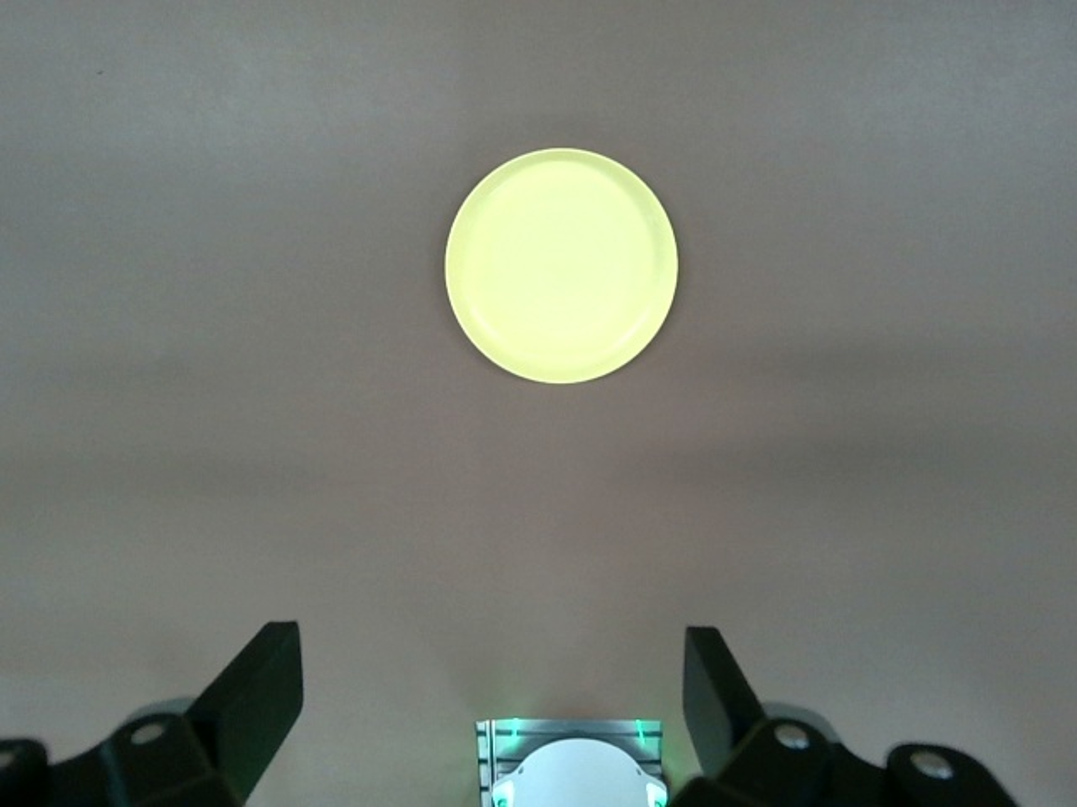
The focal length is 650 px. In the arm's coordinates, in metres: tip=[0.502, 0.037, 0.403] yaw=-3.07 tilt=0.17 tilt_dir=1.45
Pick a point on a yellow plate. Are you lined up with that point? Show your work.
Yellow plate: pixel (562, 247)
Spot straight below the gripper: (541, 342)
Gap right in the picture: about 0.019 m
Gap up in the picture: about 0.078 m
Picture right, in the arm's axes = (cos(yaw), sin(yaw)) = (cos(-3.07), sin(-3.07)) = (-0.997, -0.072)
Picture up, in the arm's axes = (-sin(yaw), cos(yaw)) = (0.072, -0.997)
Move = gap right * picture right + gap up * picture up = 0.019 * (-0.997, -0.072) + 0.078 * (0.072, -0.997) = (-0.013, -0.079) m
New position = tip + move = (0.502, 0.037) + (-0.013, -0.079) = (0.489, -0.042) m
Length of the move = sqrt((-0.013)^2 + (-0.079)^2) = 0.080 m
Lined up (within 0.02 m)? 0.080 >= 0.02, so no
